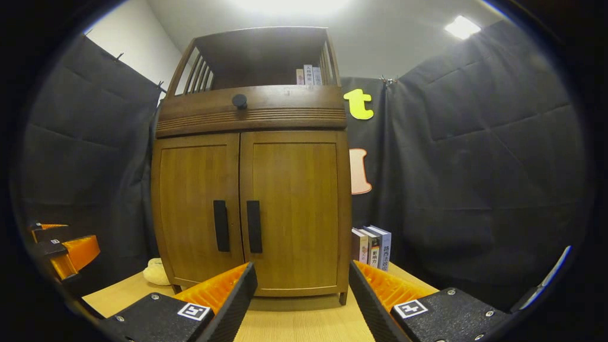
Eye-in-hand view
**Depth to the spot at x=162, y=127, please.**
17.1 inches

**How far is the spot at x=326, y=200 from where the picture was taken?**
18.5 inches

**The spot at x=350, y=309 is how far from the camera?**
19.0 inches

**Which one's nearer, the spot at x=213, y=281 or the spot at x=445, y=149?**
the spot at x=213, y=281

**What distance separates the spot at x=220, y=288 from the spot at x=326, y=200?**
15.4 inches

